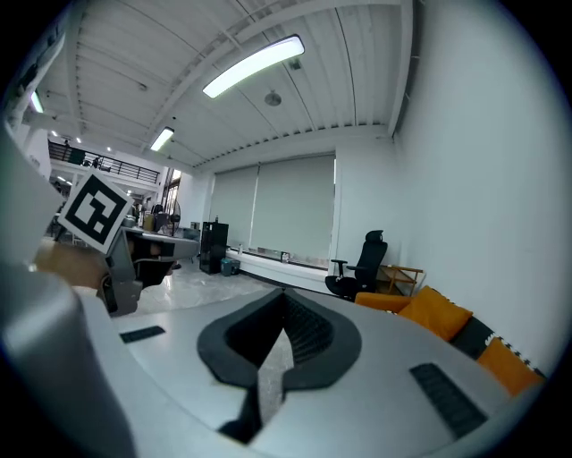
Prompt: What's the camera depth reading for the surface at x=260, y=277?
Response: approx. 2.45 m

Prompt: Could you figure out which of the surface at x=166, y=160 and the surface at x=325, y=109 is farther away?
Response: the surface at x=166, y=160

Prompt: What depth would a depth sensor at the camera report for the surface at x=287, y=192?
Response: approx. 2.50 m

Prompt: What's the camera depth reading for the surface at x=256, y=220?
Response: approx. 2.77 m

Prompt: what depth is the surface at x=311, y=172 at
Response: approx. 2.32 m

